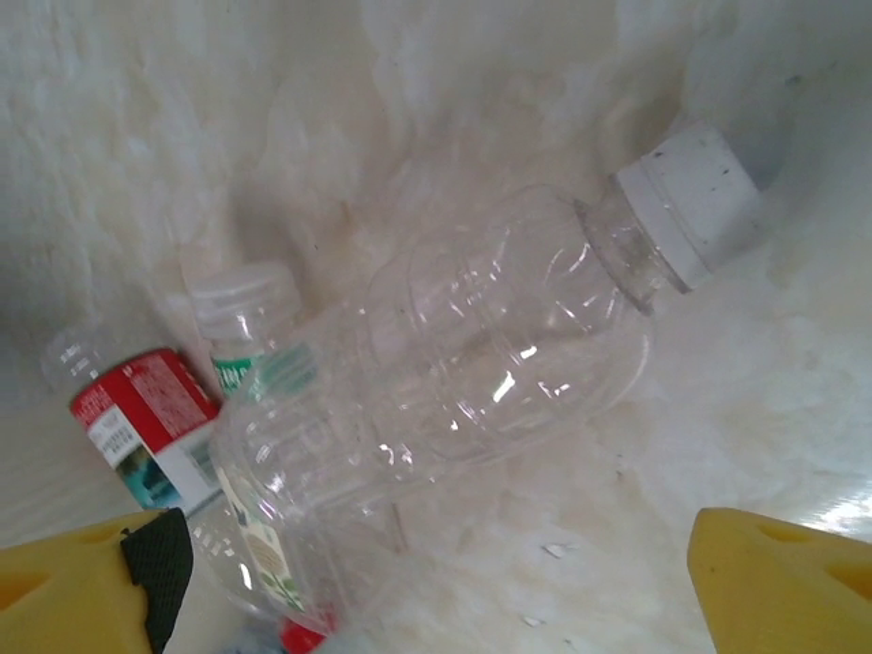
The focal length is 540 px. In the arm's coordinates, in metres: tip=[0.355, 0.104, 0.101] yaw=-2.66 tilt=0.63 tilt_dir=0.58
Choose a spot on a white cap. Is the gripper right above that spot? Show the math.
White cap: pixel (691, 194)
Going straight down, the gripper lands at: (613, 337)
Gap right in the image ≈ 0.015 m
Gap up in the image ≈ 0.048 m
Image right, in the arm's axes = (cos(yaw), sin(yaw)) = (cos(-2.66), sin(-2.66)) = (-0.886, -0.463)
Image up, in the arm's axes = (-sin(yaw), cos(yaw)) = (0.463, -0.886)
Move = gap right × image right + gap up × image up = 0.015 × (-0.886, -0.463) + 0.048 × (0.463, -0.886) = (0.009, -0.049) m
New position = tip + move = (0.355, 0.104) + (0.009, -0.049) = (0.364, 0.055) m
Distance to move = √(0.009² + (-0.049)²) = 0.050 m
Lined up (within 0.02 m)? 0.050 ≥ 0.02, so no
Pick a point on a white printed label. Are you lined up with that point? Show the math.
White printed label: pixel (262, 538)
Going straight down, the gripper lands at: (613, 337)
Gap right in the image ≈ -0.112 m
Gap up in the image ≈ -0.108 m
Image right, in the arm's axes = (cos(yaw), sin(yaw)) = (cos(-2.66), sin(-2.66)) = (-0.886, -0.463)
Image up, in the arm's axes = (-sin(yaw), cos(yaw)) = (0.463, -0.886)
Move = gap right × image right + gap up × image up = -0.112 × (-0.886, -0.463) + (-0.108) × (0.463, -0.886) = (0.049, 0.148) m
New position = tip + move = (0.355, 0.104) + (0.049, 0.148) = (0.404, 0.252) m
Distance to move = √(0.049² + 0.148²) = 0.156 m
Lined up (within 0.02 m)? 0.156 ≥ 0.02, so no
